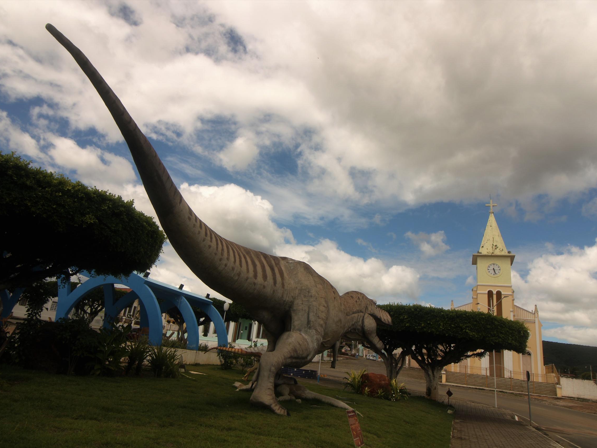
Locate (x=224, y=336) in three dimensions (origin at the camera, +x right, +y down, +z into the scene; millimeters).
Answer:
(-4025, 6169, 21954)

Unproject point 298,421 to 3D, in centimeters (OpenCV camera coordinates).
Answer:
(0, 338, 685)

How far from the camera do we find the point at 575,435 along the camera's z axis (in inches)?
569

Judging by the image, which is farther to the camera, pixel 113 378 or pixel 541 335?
pixel 541 335

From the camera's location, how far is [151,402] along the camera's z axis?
7.18 m

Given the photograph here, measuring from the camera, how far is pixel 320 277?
329 inches

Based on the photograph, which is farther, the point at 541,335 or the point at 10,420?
the point at 541,335

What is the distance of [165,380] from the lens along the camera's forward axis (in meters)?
10.5

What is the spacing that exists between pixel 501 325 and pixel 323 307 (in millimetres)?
13001

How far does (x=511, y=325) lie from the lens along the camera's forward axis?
17.5m

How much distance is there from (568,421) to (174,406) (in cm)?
1991

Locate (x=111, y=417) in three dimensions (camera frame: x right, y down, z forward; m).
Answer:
(-2.61, 2.72, 5.63)

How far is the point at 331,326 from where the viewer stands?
26.7 feet

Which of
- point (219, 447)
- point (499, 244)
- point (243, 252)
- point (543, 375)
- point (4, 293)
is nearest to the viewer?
point (219, 447)

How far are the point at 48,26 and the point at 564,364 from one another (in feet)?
305

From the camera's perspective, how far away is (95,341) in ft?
32.1

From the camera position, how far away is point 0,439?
4.19 meters

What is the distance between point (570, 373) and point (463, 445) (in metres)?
63.2

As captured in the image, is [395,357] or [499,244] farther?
[499,244]

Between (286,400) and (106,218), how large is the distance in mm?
6320

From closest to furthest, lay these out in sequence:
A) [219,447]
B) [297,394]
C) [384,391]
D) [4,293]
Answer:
[219,447] → [297,394] → [384,391] → [4,293]

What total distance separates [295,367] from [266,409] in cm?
86

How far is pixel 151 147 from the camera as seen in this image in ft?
15.6
